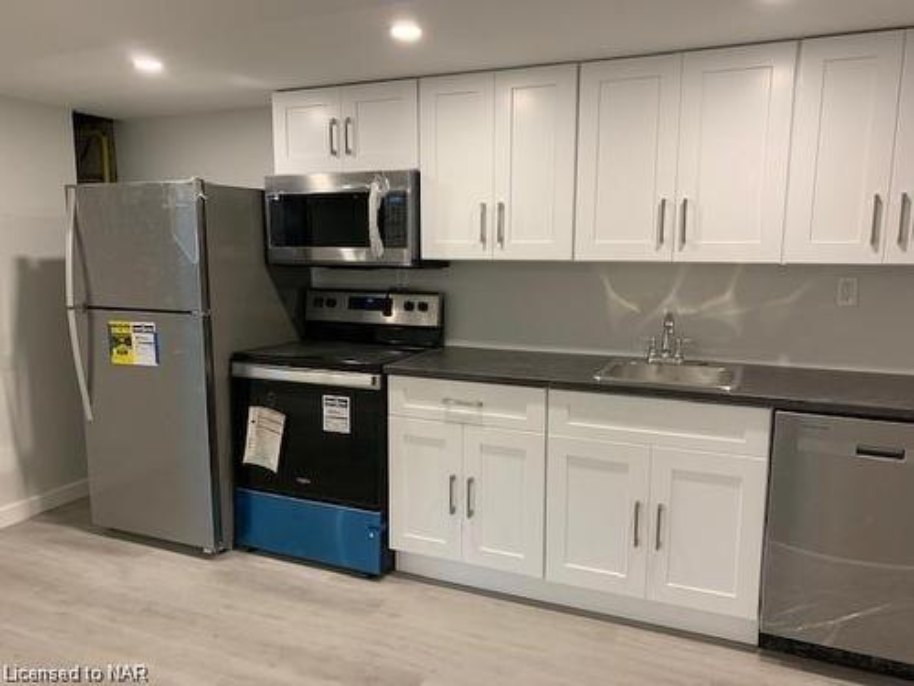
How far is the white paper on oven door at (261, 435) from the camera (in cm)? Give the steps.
Endpoints: (268, 407), (261, 468)
Actual span ≈ 26.9 cm
Span in pixels = √((268 − 261)² + (468 − 407)²) = 61 px
Focal length ≈ 670 px
Distance from the camera = focal length × actual span ÷ span in pixels = 670 × 26.9 ÷ 61 = 295.5 cm
